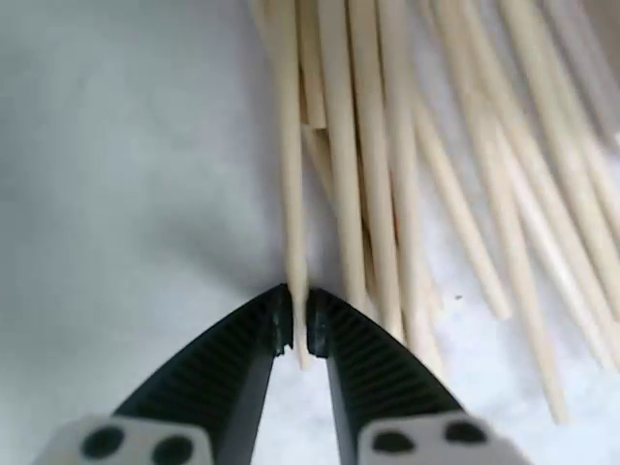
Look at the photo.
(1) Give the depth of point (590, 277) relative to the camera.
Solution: 5.2 in.
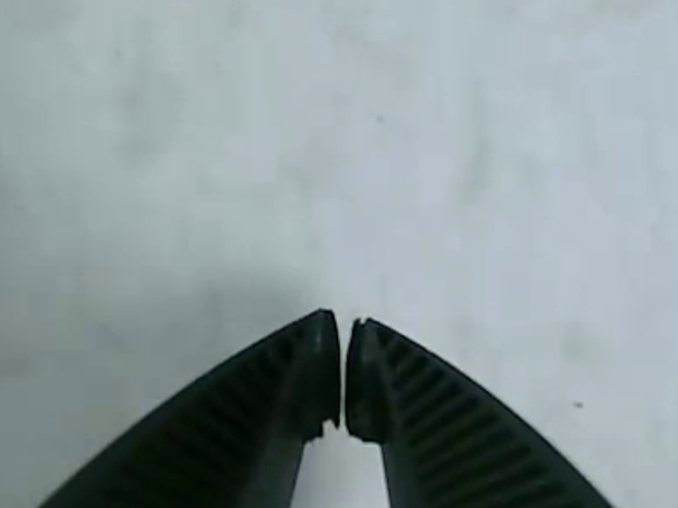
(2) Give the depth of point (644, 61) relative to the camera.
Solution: 5.8 in.
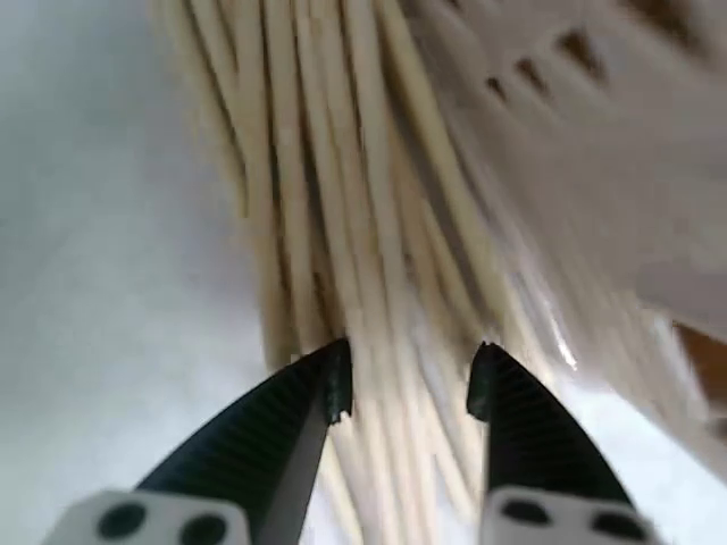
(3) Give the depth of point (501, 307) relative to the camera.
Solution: 5.0 in.
